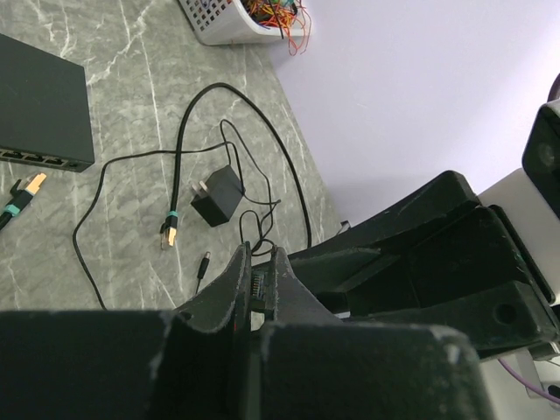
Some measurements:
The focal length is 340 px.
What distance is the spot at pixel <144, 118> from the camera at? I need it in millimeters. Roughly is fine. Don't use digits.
four hundred one millimetres

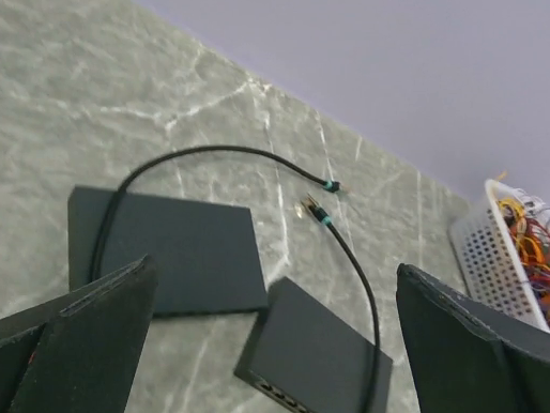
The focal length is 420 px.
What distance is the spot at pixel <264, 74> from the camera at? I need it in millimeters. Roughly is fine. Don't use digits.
five hundred seventy-six millimetres

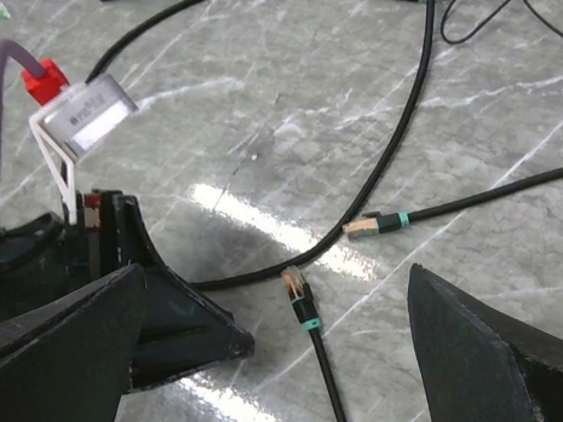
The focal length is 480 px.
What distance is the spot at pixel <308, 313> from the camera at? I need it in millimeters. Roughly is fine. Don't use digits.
three hundred fourteen millimetres

